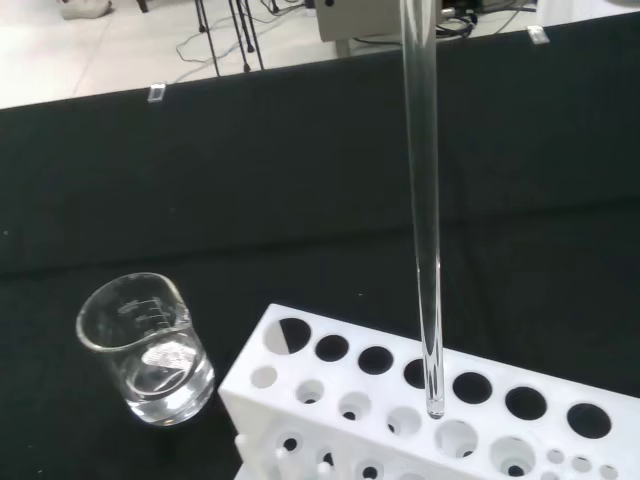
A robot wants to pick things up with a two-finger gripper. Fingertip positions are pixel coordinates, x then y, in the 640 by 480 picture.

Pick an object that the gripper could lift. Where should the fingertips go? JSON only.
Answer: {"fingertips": [[79, 371], [200, 303]]}

